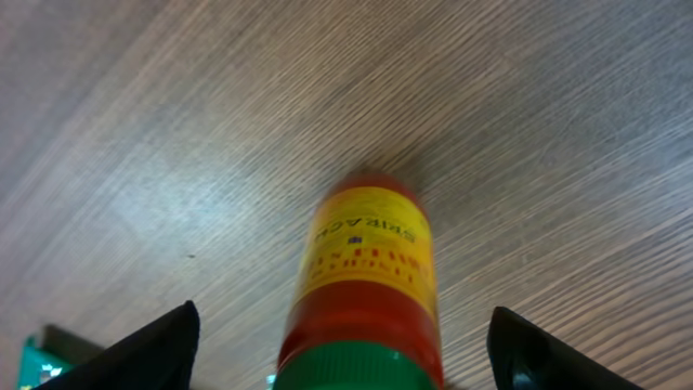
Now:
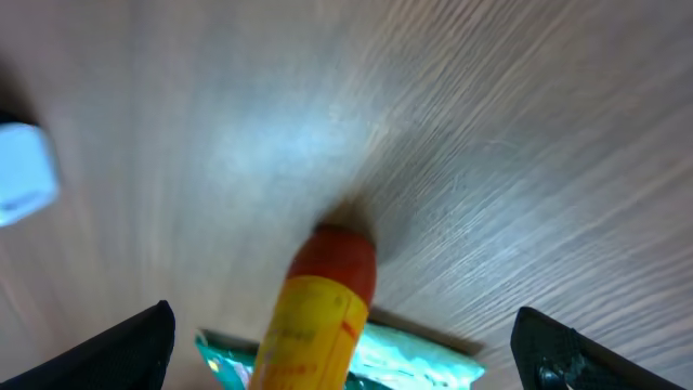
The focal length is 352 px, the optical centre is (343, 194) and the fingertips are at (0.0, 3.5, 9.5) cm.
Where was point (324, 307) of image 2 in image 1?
[414, 220]
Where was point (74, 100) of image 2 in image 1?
out of view
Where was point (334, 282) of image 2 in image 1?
[411, 205]
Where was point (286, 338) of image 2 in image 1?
[378, 228]
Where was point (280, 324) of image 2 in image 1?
[360, 216]
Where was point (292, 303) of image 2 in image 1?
[371, 204]
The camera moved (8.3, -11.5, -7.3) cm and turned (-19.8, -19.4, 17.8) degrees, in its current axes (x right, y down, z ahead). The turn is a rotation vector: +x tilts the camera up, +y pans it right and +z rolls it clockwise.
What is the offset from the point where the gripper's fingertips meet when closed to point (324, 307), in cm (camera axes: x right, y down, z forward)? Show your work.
Same point in image 1: (414, 220)
Lens distortion: small
Corrected for the turn = (414, 220) rotated by (19.8, 19.4, -17.8) degrees = (544, 42)
Shift in y = 42 - 307 = -265 px
Pixels from centre = 42 - 194 = -152 px
Depth = (focal length * move down - pixels from centre * move ahead) / shift = (352 * (-11.5) - (-152) * (-7.3)) / (-265) = (-4048 - 1109.6) / (-265) = -5157.6 / (-265) = 19.5 cm
Right of the camera = (x - centre x) * depth / focal length = (324 - 343) * 19.5 / 352 = -1.1 cm
Down from the camera = (y - centre y) * depth / focal length = (307 - 194) * 19.5 / 352 = 6.3 cm
From the fingertips = (right, down, depth) - fingertips = (-1.1, 6.3, 19.5) - (0.0, 3.5, 9.5) = (-1.1, 2.8, 10.0) cm
Between the fingers? no
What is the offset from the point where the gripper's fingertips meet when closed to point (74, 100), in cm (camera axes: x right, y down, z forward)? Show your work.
Same point in image 1: out of view, so can't triangulate
Estimated depth ≈ 24.0 cm
Right of the camera ≈ -18.6 cm
Down from the camera ≈ -6.5 cm
From the fingertips = (right, down, depth) - fingertips = (-18.6, -6.5, 24.0) - (0.0, 3.5, 9.5) = (-18.6, -10.0, 14.5) cm
Between the fingers? no
